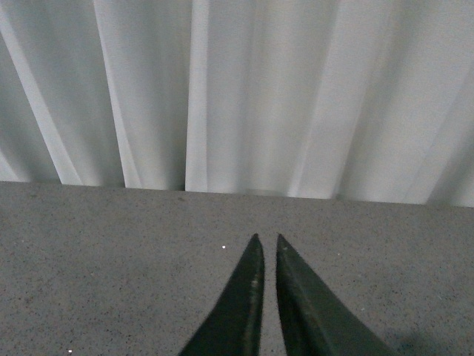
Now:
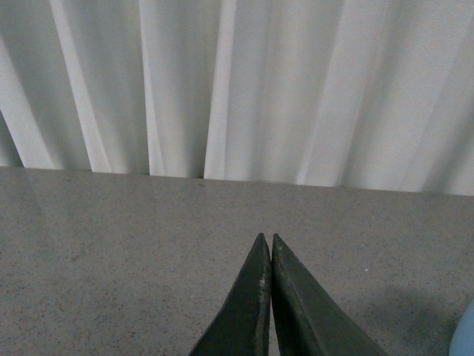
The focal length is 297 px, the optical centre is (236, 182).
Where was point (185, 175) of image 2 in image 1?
[164, 187]
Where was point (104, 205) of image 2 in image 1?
[70, 226]
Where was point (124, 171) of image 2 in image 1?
[97, 184]
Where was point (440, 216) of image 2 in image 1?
[448, 235]
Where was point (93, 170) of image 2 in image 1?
[63, 182]
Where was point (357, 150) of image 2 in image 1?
[356, 160]
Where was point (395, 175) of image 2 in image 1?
[399, 187]
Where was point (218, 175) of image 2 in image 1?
[201, 187]
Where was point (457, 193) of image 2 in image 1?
[466, 205]
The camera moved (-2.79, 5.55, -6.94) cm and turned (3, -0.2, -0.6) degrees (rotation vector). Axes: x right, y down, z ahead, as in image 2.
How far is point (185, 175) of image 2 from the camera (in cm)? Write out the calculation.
Match in image 1: (164, 187)
Lens distortion: small
With the camera's turn undone = (164, 187) rotated by (-3, 0.2, 0.6) degrees = (165, 202)
Shift in y = 202 − 175 = 27 px
Pixels from centre = 202 − 182 = 20 px
Depth = (focal length × move down − pixels from centre × move ahead) / shift = (297 × 5.55 − 20 × (-6.94)) / 27 = (1648.35 − (-138.8)) / 27 = 1787.15 / 27 = 66.2 cm
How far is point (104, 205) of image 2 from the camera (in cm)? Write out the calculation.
Match in image 1: (70, 226)
Lens distortion: small
With the camera's turn undone = (70, 226) rotated by (-3, 0.2, 0.6) degrees = (69, 240)
Shift in x = 69 − 104 = -35 px
Pixels from centre = 69 − 236 = -167 px
Depth = (focal length × move right − pixels from centre × move ahead) / shift = (297 × (-2.79) − (-167) × (-6.94)) / (-35) = (-828.63 − 1158.98) / (-35) = -1987.61 / (-35) = 56.8 cm
